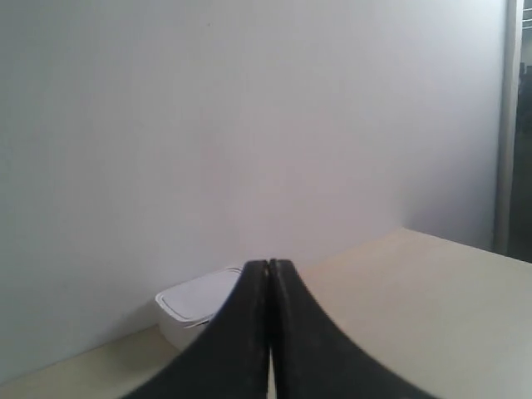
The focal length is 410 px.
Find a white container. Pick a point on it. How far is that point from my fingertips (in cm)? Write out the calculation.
Where the fingertips would meet: pixel (270, 290), depth ~ 12.0 cm
White container: pixel (187, 305), depth ~ 68.8 cm
Forward = object depth - fingertip depth = 68.8 - 12.0 = 56.8 cm
Right of the fingertips ~ -13.1 cm
Down from the fingertips ~ 17.6 cm
Total distance = sqrt(forward**2 + right**2 + down**2) = sqrt(56.8**2 + (-13.1)**2 + 17.6**2) = 60.9 cm
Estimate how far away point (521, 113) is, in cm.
130.1
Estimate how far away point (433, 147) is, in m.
1.149
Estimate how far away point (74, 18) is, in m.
0.584
